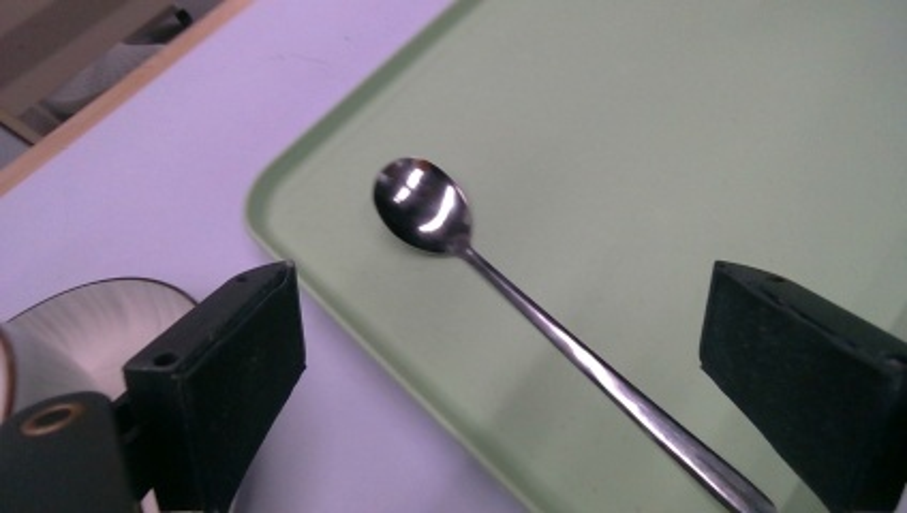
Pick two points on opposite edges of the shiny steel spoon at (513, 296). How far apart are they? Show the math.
Physical size ≈ 16.7 cm
Opposite edges: (385, 168), (690, 474)
Size in the image = √((690 - 385)² + (474 - 168)²) = 432 px
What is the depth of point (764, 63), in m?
0.202
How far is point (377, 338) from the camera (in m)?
0.186
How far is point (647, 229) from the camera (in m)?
0.178
